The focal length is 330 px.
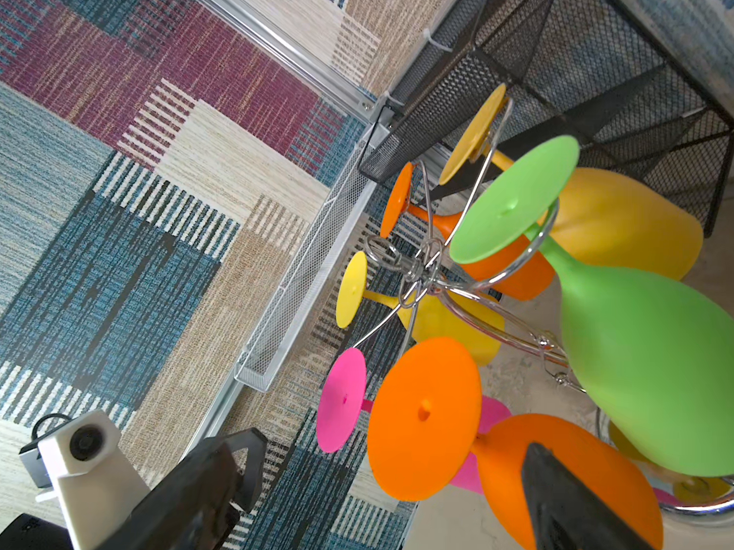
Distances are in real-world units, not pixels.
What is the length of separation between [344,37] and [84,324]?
22.70 inches

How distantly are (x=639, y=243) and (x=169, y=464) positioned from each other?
2.239 feet

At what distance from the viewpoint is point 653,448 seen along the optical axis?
0.164 meters

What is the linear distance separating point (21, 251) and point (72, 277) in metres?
0.069

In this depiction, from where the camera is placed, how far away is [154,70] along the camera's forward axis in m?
0.548

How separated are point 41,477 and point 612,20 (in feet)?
1.983

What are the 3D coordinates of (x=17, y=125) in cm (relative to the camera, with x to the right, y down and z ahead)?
(-50.8, -20.2, 49.4)

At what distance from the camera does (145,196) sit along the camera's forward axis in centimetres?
54.3

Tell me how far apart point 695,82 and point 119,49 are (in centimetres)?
75.8

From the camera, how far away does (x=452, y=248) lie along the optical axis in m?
0.193

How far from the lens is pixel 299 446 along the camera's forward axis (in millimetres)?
621

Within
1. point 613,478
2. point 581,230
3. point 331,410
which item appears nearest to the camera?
point 613,478

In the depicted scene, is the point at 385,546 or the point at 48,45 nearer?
the point at 48,45

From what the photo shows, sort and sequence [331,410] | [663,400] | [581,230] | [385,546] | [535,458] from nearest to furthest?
1. [535,458]
2. [663,400]
3. [581,230]
4. [331,410]
5. [385,546]

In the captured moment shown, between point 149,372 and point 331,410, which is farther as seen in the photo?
point 149,372

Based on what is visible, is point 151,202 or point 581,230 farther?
point 151,202

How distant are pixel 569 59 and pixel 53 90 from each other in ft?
2.363

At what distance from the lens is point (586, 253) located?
0.220 m

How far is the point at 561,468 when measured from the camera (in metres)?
0.079

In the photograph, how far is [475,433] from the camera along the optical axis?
132 millimetres

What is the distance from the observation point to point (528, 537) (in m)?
0.182

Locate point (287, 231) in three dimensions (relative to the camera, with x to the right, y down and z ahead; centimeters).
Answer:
(-14.5, -7.5, 61.5)

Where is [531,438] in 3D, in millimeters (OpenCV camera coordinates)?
(92, 85, 182)
